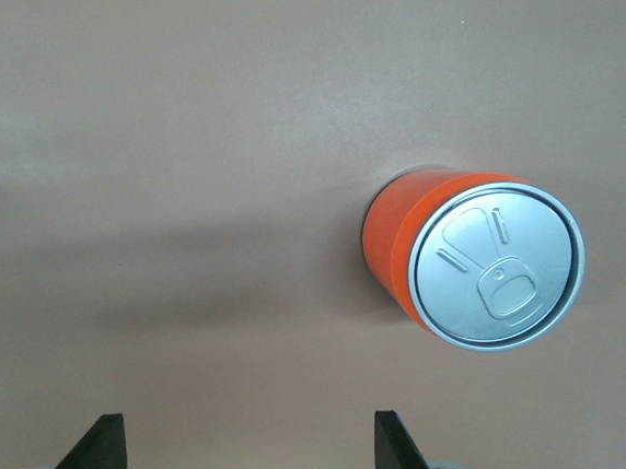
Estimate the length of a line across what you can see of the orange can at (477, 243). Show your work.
Actual size ≈ 16.3 cm
Opposite edges: (429, 331), (515, 176)
Size in pixels = √((515 - 429)² + (331 - 176)²) = 177 px
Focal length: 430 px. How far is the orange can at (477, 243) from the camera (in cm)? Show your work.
Depth = focal length · actual size / size in pixels = 430 · 16.3 / 177 = 39.6 cm
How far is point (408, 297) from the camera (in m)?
0.416
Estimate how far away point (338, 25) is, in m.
0.537
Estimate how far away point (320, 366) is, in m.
0.643
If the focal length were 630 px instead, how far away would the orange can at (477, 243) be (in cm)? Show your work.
Depth = focal length · actual size / size in pixels = 630 · 16.3 / 177 = 58.0 cm
